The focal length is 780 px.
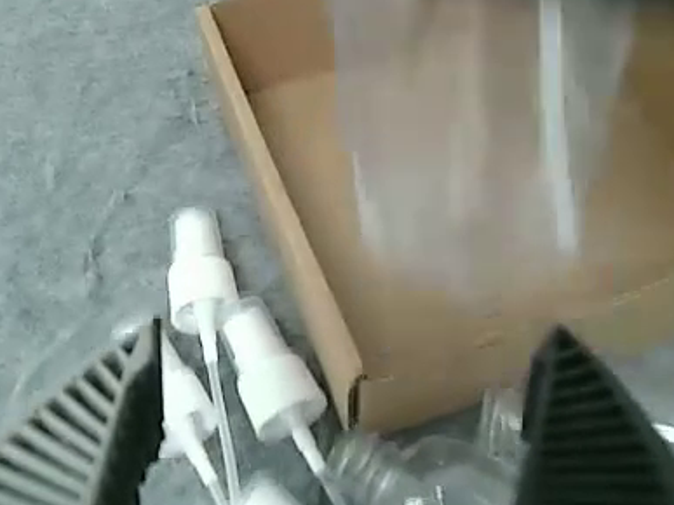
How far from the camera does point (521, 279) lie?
0.894 ft

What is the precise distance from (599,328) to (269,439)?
0.325 ft

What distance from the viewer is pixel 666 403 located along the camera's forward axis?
23.3 cm

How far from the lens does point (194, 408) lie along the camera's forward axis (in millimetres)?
233

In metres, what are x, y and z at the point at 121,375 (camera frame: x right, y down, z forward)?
(-0.030, 0.017, 0.109)

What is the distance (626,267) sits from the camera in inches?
10.71

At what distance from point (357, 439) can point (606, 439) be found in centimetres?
13.4

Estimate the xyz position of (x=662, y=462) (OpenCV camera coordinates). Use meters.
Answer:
(0.036, 0.023, 0.094)

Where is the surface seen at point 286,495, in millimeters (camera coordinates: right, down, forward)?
(-14, 67, 221)

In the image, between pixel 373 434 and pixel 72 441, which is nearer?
pixel 72 441

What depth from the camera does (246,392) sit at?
234 millimetres

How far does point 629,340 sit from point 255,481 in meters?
0.115

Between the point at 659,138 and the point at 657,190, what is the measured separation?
1.03 inches

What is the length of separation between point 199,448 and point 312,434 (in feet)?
0.110

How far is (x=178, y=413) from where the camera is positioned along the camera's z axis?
23.3 centimetres

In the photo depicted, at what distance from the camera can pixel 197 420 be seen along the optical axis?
0.232m

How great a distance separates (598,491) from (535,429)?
0.013 m

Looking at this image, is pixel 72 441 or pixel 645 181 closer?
pixel 72 441

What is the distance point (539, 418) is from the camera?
0.103 meters

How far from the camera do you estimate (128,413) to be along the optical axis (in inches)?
4.02
